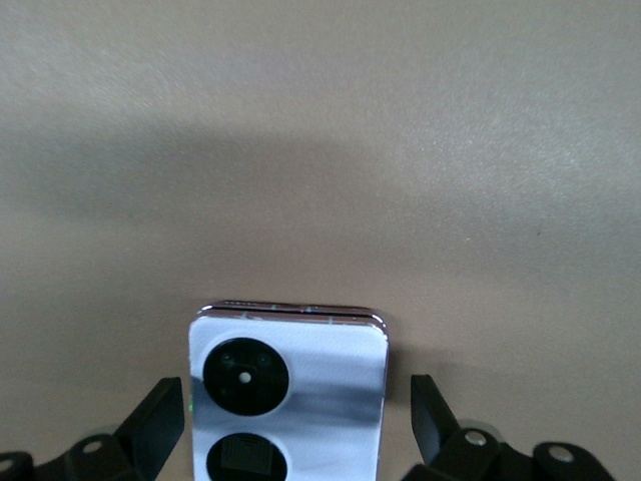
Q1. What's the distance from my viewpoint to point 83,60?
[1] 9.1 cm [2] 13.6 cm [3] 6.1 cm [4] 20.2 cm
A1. 2

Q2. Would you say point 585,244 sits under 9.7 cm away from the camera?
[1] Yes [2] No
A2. 2

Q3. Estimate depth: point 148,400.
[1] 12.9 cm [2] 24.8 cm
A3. 1

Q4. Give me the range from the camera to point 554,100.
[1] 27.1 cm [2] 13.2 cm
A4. 2

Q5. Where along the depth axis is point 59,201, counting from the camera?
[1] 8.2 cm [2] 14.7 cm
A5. 2

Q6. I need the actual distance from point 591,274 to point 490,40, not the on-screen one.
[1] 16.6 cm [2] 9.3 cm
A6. 2

